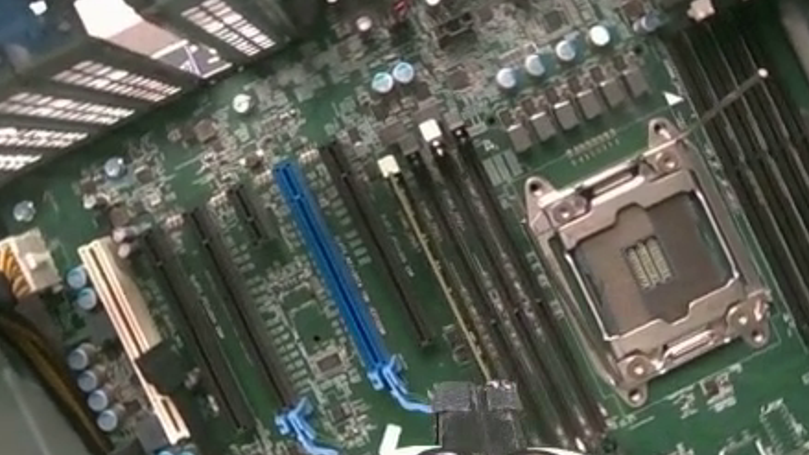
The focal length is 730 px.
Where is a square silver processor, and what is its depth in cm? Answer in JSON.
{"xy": [642, 245], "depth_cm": 29.6}
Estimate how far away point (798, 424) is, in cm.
29.7
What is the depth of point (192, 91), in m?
0.294
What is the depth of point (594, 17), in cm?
29.7
